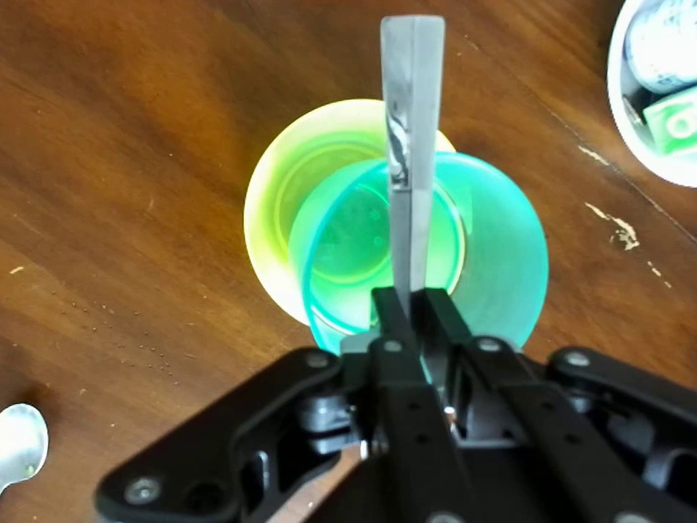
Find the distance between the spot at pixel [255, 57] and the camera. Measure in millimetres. About 293 millimetres from the camera.
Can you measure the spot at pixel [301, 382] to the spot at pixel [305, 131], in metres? Looks like 0.181 metres.
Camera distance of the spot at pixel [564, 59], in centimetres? Close to 33.5 centimetres.
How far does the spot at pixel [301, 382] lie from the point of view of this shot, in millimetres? About 111 millimetres.
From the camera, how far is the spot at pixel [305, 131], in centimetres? The depth is 26.8 centimetres.
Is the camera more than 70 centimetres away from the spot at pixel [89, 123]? No
